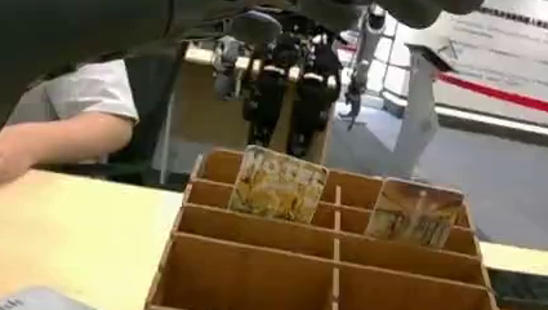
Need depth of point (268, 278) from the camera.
About 32.8cm.
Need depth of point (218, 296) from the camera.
About 33.2cm.
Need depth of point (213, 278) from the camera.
About 32.9cm.
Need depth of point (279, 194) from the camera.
About 35.0cm.
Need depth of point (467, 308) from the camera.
About 33.0cm.
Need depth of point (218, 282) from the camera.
About 33.0cm.
